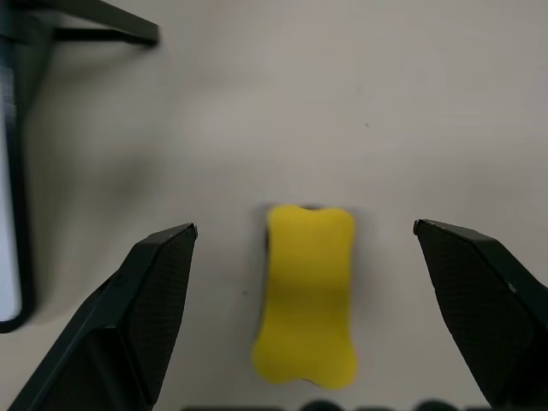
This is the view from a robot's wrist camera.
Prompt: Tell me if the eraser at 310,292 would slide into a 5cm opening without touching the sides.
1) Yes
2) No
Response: 1

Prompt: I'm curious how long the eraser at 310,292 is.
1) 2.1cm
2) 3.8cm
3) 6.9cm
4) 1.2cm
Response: 3

